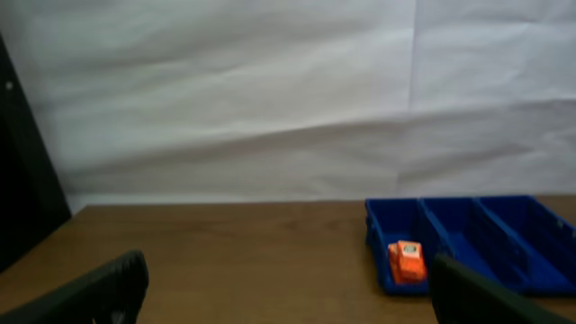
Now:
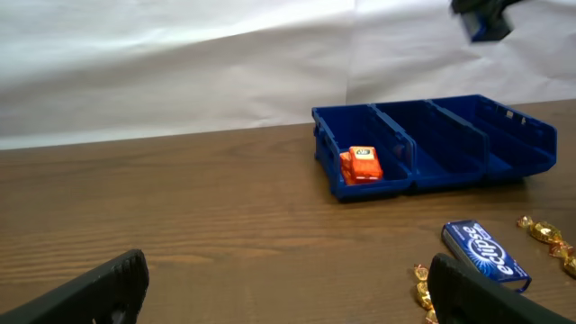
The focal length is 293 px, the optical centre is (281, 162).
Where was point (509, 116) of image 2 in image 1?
[560, 226]
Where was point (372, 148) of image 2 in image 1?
[418, 245]
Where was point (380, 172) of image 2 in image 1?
[424, 273]
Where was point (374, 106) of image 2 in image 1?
[423, 202]
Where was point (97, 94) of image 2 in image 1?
[187, 167]
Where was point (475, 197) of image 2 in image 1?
hidden
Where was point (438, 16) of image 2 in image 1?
[492, 114]
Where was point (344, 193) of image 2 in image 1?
[391, 290]
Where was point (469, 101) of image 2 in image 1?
[519, 202]
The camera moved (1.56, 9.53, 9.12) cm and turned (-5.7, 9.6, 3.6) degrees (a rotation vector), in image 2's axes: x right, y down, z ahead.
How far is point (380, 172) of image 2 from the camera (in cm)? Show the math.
Match in image 1: (424, 273)
Lens distortion: small
Corrected for the turn = (424, 273) rotated by (5.7, -9.6, -3.6) degrees = (369, 228)
Parallax in y = 228 - 172 = 56 px
Pixels from centre = 228 - 162 = 66 px
Depth = (focal length * move down - pixels from centre * move ahead) / parallax = (293 * 9.53 - 66 * 9.12) / 56 = (2792.29 - 601.92) / 56 = 2190.37 / 56 = 39.1 cm
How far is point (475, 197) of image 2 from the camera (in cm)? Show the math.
Match in image 1: hidden, so can't triangulate
Estimated depth: about 39.0 cm
